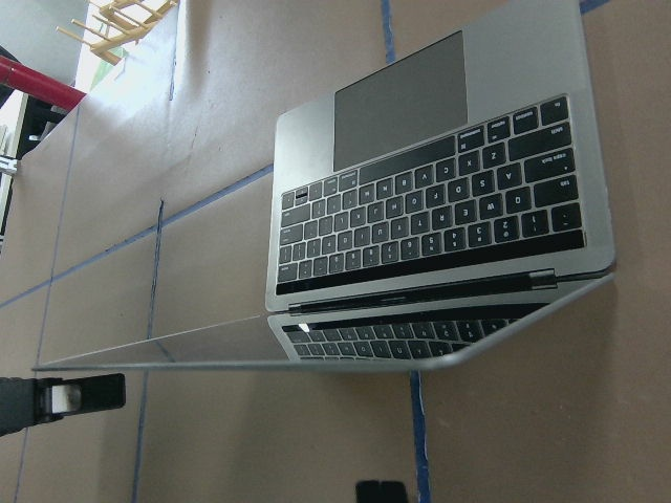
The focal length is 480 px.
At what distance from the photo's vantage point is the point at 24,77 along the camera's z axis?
1217 millimetres

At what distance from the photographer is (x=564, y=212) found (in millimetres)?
303

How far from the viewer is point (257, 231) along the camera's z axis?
525 millimetres

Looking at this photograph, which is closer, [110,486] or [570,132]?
[570,132]

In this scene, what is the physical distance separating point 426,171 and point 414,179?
0.038ft

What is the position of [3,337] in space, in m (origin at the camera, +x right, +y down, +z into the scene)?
(-0.724, 0.192, 1.050)

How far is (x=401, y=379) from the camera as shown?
0.36m

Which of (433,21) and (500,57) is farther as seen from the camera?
(433,21)

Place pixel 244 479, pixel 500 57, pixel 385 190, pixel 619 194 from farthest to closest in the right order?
pixel 244 479
pixel 385 190
pixel 500 57
pixel 619 194

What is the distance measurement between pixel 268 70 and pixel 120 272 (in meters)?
0.38

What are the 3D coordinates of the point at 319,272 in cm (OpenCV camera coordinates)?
(-1.6, 2.1, 43.6)

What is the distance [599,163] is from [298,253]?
10.35 inches

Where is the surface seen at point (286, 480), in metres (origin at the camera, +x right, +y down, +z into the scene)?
(-0.043, 0.199, 0.417)

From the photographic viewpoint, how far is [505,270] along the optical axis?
32.0 centimetres

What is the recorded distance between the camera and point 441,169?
0.37 metres

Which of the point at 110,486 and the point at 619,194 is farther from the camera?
the point at 110,486

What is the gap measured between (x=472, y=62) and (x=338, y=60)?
0.547ft

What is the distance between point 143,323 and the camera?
64.9 centimetres

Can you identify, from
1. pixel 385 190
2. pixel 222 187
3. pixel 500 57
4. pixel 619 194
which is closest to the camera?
pixel 619 194

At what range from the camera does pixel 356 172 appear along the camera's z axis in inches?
17.08

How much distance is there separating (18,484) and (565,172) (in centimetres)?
96.1

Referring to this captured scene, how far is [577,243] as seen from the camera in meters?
0.29

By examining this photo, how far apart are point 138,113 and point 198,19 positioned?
19.1 cm
